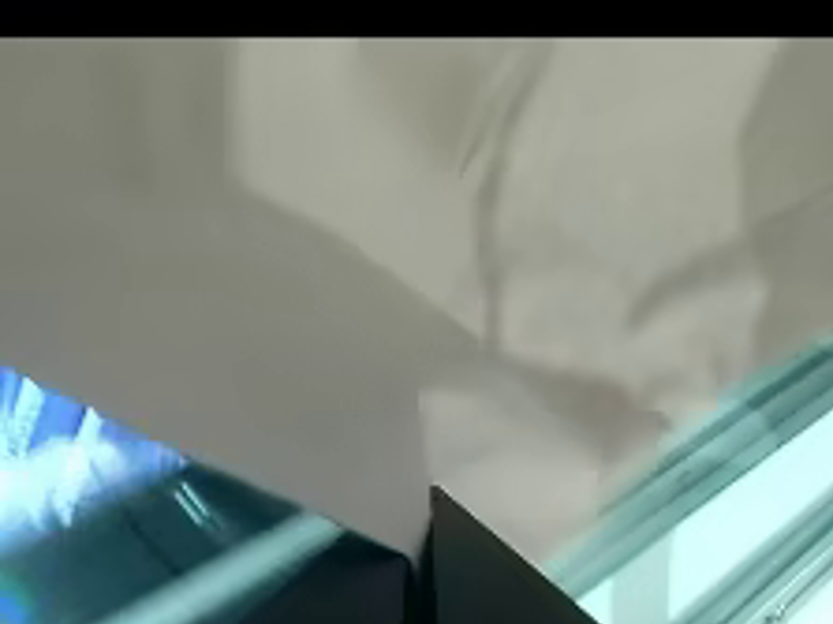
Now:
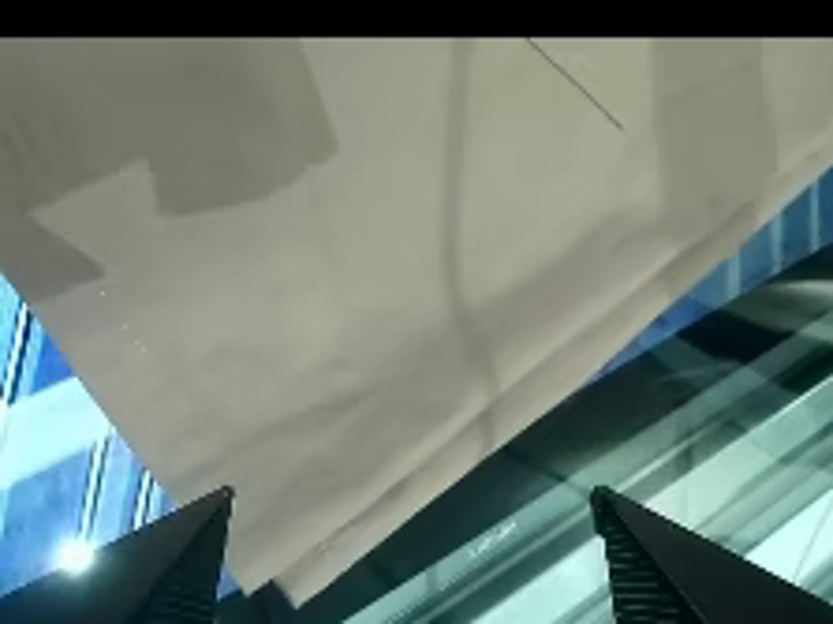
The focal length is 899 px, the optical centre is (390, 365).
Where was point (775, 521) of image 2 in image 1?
[759, 450]
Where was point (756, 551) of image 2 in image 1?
[742, 480]
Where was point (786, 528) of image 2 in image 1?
[770, 459]
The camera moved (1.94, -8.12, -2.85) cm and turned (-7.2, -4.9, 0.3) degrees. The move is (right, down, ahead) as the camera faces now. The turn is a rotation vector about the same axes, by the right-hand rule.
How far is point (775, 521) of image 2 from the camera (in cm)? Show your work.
In image 1: (759, 450)
Lens distortion: small
Without the rotation = (759, 450) rotated by (7.2, 4.9, -0.3) degrees = (851, 336)
Shift in y = 336 - 521 = -185 px
Pixels from centre = 336 - 365 = -29 px
Depth = (focal length * move down - pixels from centre * move ahead) / shift = (899 * (-8.12) - (-29) * (-2.85)) / (-185) = (-7299.88 - 82.65) / (-185) = -7382.53 / (-185) = 39.9 cm
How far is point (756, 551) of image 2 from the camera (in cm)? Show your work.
In image 1: (742, 480)
Lens distortion: small
Without the rotation = (742, 480) rotated by (7.2, 4.9, -0.3) degrees = (831, 366)
Shift in y = 366 - 551 = -185 px
Pixels from centre = 366 - 365 = 1 px
Depth = (focal length * move down - pixels from centre * move ahead) / shift = (899 * (-8.12) - 1 * (-2.85)) / (-185) = (-7299.88 - (-2.85)) / (-185) = -7297.03 / (-185) = 39.4 cm
